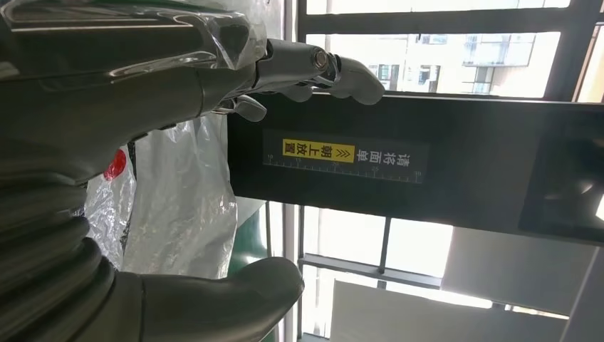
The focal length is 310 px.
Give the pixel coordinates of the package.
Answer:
[178,206]

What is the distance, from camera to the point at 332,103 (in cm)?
39.0

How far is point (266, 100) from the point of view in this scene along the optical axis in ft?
1.362
